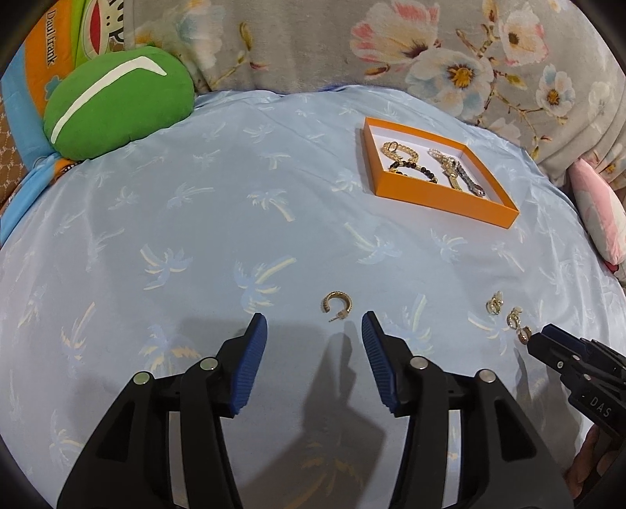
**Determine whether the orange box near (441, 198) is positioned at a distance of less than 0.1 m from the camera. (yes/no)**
No.

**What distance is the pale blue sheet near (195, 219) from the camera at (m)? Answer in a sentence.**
The distance from the camera to the pale blue sheet near (195, 219) is 0.193 m.

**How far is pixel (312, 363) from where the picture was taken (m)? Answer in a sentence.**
Measured from the camera, pixel (312, 363) is 0.125 m away.

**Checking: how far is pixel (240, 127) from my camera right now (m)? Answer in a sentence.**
From where the picture was taken, pixel (240, 127) is about 0.330 m away.

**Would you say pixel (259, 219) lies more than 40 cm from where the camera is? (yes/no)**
No.

